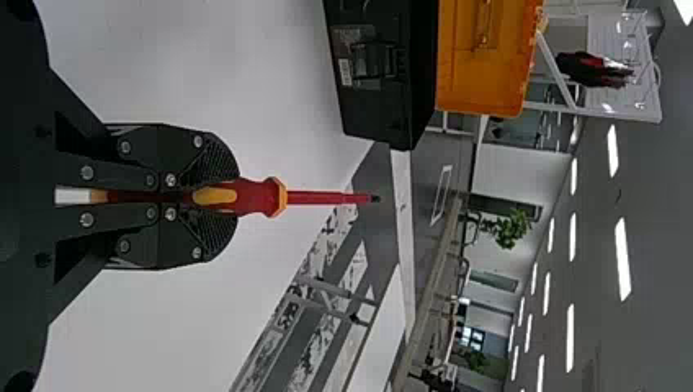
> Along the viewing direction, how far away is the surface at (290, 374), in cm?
238.9 cm
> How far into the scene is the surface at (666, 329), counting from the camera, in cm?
339.8 cm
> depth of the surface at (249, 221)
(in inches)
19.9 in
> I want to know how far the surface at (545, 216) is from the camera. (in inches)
402.3 in
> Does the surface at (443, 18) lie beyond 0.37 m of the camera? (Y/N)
Y
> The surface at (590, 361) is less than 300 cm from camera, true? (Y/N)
N
